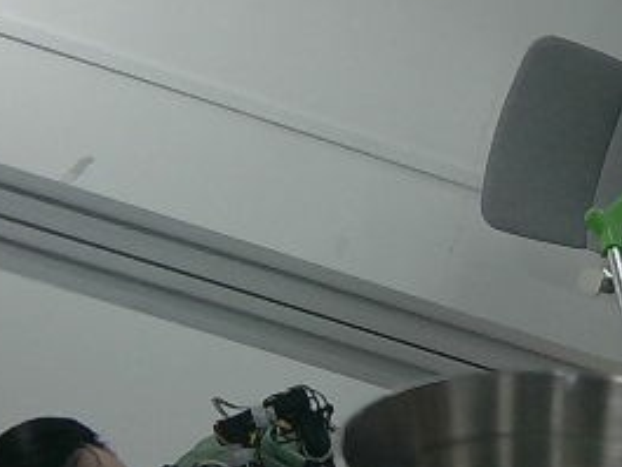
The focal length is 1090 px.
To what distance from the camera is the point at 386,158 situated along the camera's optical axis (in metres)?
2.659

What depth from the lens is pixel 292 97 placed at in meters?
2.682

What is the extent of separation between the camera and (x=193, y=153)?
8.728ft

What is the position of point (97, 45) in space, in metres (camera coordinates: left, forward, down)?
(0.502, 2.694, -0.447)

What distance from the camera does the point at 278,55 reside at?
269.6cm

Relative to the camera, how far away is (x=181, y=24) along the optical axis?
2703 mm

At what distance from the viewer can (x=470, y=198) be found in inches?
104.64

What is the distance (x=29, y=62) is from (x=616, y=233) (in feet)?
5.792

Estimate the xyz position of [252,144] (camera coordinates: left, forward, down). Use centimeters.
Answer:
(13.8, 266.6, -21.4)

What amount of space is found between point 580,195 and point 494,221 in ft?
0.647

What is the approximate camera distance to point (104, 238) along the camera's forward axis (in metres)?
0.674

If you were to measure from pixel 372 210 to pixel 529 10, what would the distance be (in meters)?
0.653

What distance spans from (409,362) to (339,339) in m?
0.046

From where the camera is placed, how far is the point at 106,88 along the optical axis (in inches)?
105.47

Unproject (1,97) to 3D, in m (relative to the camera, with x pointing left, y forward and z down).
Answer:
(0.717, 2.676, -0.318)

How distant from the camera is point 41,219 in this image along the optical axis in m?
0.674

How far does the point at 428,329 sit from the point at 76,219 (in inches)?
8.72

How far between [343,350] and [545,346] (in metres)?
0.126
